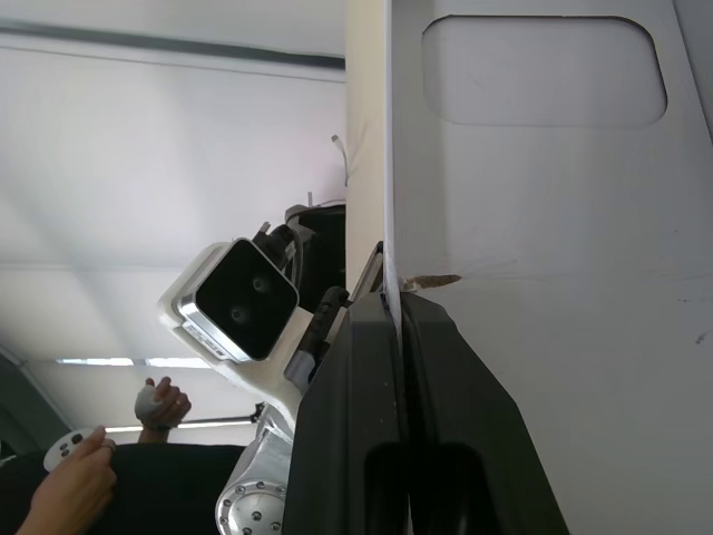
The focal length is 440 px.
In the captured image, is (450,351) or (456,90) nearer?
(450,351)

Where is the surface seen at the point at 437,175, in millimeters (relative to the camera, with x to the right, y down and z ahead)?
(27, -28, 135)

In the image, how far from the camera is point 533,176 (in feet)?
0.445

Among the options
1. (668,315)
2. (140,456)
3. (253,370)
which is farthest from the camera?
(140,456)

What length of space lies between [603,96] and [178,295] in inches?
6.85

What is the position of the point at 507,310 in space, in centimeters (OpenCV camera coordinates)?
(4.3, 1.2, 12.1)

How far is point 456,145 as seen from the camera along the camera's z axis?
0.139m

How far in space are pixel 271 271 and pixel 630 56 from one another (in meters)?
0.162

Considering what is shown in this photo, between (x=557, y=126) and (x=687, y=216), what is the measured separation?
4.9 cm

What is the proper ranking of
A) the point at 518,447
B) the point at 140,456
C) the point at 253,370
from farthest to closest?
the point at 140,456 → the point at 253,370 → the point at 518,447

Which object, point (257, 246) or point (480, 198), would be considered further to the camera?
point (257, 246)

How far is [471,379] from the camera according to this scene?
68 millimetres

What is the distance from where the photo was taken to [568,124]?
144 mm

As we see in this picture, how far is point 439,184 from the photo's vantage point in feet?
0.438

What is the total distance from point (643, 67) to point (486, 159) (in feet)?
0.252

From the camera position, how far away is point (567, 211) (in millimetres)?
133

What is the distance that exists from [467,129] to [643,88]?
0.231ft

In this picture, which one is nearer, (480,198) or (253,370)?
(480,198)

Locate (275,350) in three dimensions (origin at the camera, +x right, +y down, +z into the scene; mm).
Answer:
(-32, 36, 190)

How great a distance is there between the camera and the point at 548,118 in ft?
0.473

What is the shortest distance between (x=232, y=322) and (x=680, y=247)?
6.25 inches

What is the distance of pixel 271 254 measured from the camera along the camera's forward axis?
212 mm

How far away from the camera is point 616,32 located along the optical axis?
6.27 inches
